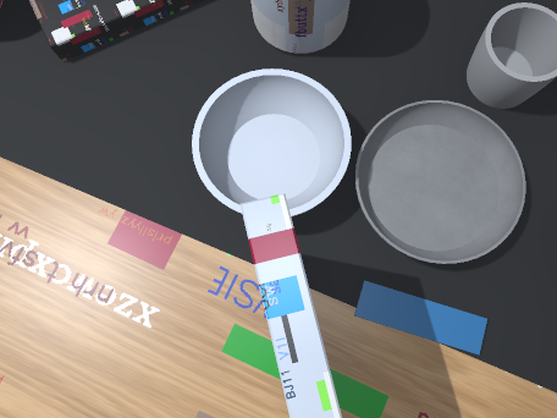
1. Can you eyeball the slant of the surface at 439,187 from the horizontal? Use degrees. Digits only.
0
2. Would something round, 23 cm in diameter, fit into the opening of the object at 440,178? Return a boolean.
False
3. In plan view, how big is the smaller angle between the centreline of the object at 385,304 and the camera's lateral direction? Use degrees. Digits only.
18
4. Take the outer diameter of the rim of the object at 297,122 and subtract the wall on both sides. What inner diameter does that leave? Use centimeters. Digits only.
10
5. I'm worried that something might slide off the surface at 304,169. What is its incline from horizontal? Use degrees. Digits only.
0
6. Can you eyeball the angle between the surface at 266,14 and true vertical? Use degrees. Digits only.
0
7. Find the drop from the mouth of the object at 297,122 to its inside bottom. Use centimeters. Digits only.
3
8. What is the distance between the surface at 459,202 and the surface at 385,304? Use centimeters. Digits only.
9
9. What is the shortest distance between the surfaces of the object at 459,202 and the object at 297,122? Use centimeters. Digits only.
1
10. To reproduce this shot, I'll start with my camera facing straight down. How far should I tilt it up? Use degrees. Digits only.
14
